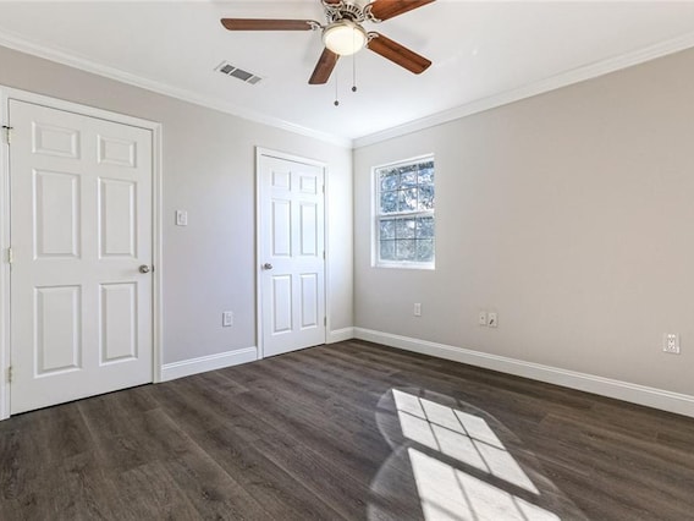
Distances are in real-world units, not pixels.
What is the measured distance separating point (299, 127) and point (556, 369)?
3401 mm

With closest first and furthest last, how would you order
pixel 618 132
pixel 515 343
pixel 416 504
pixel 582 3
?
pixel 416 504 → pixel 582 3 → pixel 618 132 → pixel 515 343

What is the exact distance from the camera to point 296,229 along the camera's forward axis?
4006 mm

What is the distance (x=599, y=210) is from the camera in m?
2.62

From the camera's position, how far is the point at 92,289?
2.76 meters

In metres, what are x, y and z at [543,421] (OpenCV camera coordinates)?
(1.23, 1.01, 2.21)

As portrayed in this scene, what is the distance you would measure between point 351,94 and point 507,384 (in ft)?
9.06

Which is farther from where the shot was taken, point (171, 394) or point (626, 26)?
point (171, 394)

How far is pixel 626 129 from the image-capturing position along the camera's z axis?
248 centimetres

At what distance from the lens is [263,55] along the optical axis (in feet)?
8.46

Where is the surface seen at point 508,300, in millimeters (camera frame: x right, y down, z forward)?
(1431, 351, 3124)

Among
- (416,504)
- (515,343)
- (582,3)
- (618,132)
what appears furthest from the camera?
(515,343)

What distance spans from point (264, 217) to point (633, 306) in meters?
3.23

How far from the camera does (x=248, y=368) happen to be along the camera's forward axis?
3.39m

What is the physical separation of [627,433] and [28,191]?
4.06m

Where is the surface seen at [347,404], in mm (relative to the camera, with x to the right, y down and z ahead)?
(8, 1011, 2543)

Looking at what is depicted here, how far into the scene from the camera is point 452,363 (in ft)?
11.2

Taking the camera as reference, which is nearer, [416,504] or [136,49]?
[416,504]

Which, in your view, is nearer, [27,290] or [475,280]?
[27,290]

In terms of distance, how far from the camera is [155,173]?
9.96 feet

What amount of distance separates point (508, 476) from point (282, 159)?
3.37 meters

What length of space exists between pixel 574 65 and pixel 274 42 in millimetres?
2182

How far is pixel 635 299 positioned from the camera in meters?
2.46
